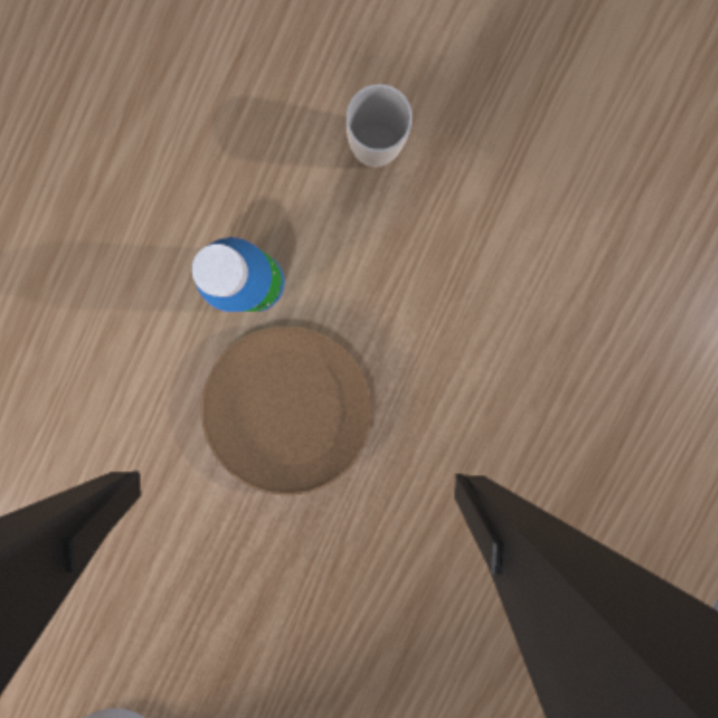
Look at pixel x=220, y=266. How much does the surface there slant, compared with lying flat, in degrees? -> 0°
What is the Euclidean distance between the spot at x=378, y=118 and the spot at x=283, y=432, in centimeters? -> 26.0 cm
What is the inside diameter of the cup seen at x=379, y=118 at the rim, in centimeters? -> 4.2 cm
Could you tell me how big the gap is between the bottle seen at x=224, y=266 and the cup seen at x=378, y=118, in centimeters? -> 9.8 cm
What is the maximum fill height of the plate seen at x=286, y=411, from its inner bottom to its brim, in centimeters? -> 1.4 cm
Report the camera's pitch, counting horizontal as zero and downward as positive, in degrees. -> 84°
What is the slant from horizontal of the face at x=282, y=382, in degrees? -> 0°
